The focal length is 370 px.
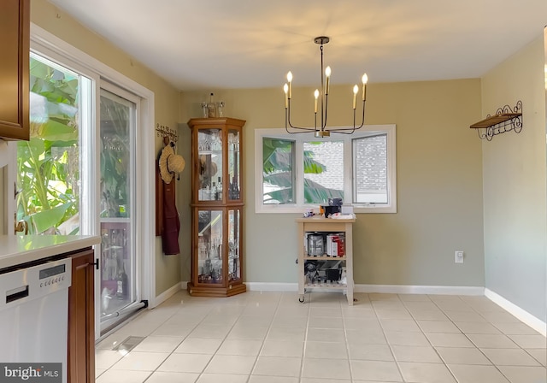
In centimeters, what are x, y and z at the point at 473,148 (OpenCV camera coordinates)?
(216, -46, 401)

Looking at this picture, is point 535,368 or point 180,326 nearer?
point 535,368

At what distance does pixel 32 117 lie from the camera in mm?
2270

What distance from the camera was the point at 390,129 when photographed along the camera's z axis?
4125 mm

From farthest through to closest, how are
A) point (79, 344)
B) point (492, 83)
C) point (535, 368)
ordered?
point (492, 83)
point (535, 368)
point (79, 344)

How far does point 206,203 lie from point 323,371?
2.33m

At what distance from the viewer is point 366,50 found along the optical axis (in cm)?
315

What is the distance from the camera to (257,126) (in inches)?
170

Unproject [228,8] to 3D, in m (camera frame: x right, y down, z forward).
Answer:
(-0.29, -1.19, 2.42)

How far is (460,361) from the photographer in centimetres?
244

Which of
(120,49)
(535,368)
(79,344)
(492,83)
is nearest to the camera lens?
(79,344)

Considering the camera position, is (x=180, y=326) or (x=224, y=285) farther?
(x=224, y=285)

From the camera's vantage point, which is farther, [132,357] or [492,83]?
[492,83]

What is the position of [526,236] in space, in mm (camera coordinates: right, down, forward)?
(2140, 379, 3146)

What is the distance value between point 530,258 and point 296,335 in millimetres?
2050

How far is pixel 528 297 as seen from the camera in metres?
3.13

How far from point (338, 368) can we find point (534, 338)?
5.30 feet

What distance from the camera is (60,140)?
2531 millimetres

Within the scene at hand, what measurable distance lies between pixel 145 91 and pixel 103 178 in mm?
992

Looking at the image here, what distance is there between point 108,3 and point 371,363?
112 inches

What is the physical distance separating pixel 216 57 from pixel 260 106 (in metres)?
1.09

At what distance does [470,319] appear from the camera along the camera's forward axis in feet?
10.7

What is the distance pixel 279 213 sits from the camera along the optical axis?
431 centimetres
